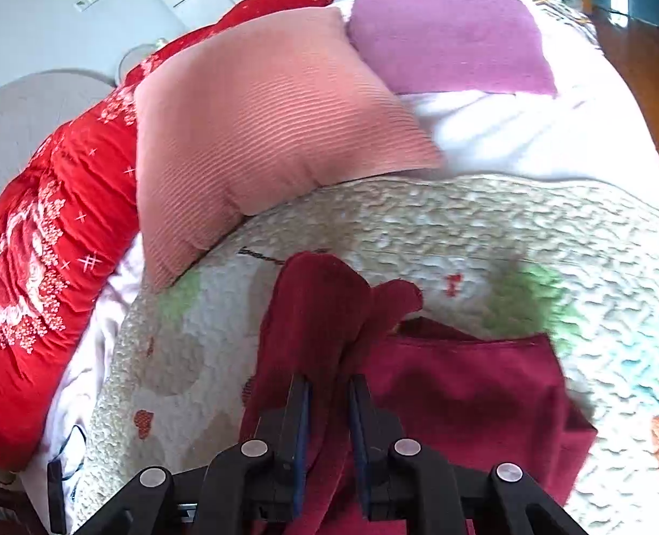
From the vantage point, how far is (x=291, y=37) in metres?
0.347

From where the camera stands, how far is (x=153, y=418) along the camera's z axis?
0.355 m

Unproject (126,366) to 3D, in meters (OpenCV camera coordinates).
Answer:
(-0.310, 0.144, 0.420)

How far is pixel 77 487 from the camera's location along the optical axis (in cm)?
33.7

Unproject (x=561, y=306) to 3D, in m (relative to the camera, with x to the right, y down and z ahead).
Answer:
(0.198, 0.029, 0.230)

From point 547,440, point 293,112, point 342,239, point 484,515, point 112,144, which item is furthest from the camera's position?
point 112,144

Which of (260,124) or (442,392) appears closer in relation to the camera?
(442,392)

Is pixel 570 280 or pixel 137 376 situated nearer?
pixel 570 280

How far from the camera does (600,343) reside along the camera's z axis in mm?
202

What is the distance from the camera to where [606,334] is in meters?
0.202

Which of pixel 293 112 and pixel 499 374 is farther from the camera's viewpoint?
pixel 293 112

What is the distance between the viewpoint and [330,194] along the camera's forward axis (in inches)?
15.30

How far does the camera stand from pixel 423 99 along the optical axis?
1.362ft

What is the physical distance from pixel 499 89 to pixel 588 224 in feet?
0.758

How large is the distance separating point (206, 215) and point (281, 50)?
22.0 centimetres

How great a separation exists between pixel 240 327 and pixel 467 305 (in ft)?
0.779

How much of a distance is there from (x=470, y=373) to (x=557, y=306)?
0.327 ft

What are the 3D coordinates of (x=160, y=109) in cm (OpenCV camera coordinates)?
(-23.0, -22.6, 37.9)

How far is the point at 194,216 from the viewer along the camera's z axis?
1.167 ft

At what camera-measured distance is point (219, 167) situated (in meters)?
0.328

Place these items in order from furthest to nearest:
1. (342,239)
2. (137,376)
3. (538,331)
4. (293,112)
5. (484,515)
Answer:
(137,376), (342,239), (293,112), (538,331), (484,515)

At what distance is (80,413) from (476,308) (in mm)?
639

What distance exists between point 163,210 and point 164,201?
1.2cm
